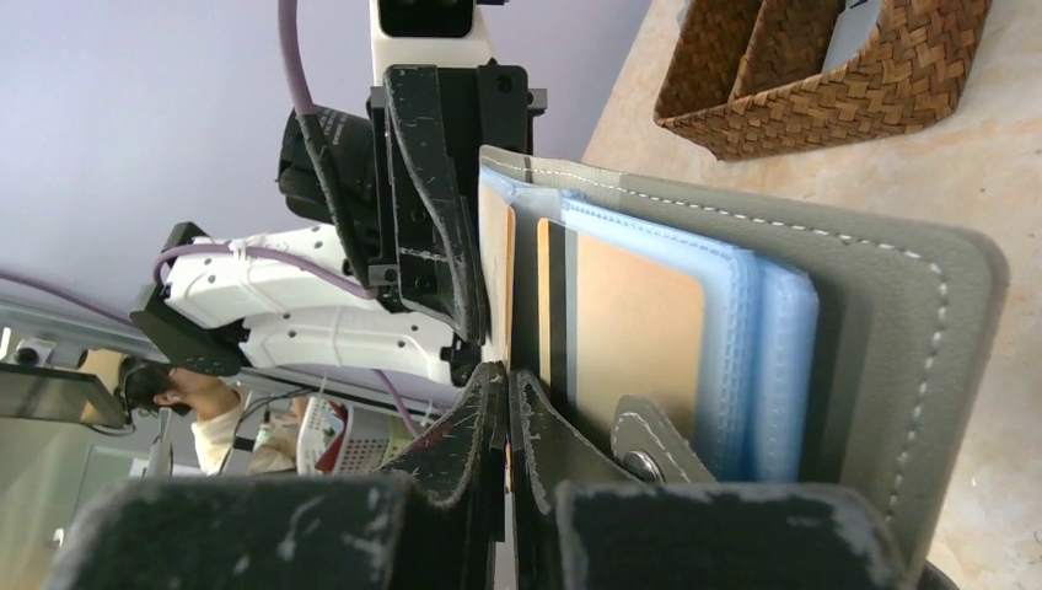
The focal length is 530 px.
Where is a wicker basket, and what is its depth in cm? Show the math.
Position in the image: (750, 101)
Edges: (666, 79), (965, 79)
Size in pixels = 965 - 666 = 299 px
True size ≈ 20.3 cm
Distance from the camera = focal length · true size / size in pixels = 530 · 20.3 / 299 = 36.0 cm
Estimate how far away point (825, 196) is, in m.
0.360
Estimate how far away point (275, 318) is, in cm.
47.8
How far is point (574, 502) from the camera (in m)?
0.033
